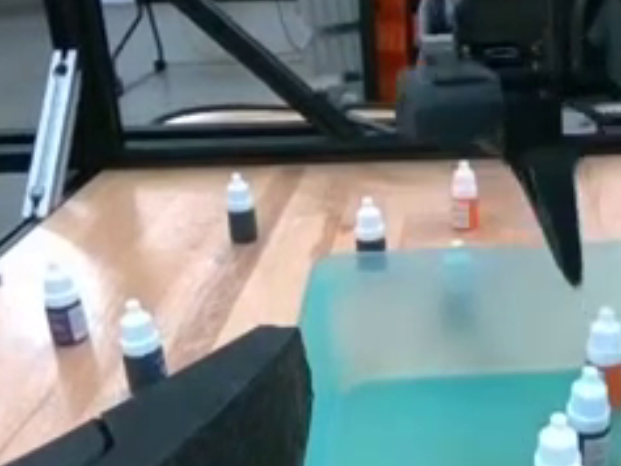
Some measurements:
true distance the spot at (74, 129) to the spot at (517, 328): 18.9 inches.
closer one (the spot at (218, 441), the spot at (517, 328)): The spot at (218, 441).
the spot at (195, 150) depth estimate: 30.6 inches.
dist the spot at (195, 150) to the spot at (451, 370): 16.4 inches.
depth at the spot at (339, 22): 106.6 inches.
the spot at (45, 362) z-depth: 19.3 inches.
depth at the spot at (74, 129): 30.0 inches.
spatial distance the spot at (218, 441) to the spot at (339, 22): 107.1 inches.
